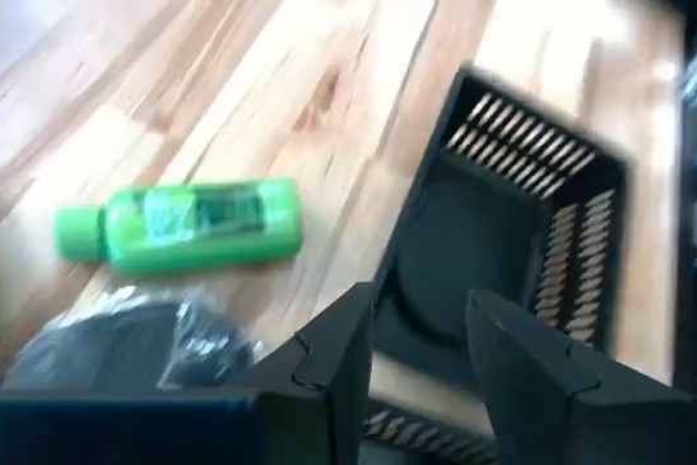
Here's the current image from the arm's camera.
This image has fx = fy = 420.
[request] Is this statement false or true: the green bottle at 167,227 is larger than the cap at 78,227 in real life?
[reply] true
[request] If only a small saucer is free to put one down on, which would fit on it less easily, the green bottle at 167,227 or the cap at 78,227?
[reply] the green bottle
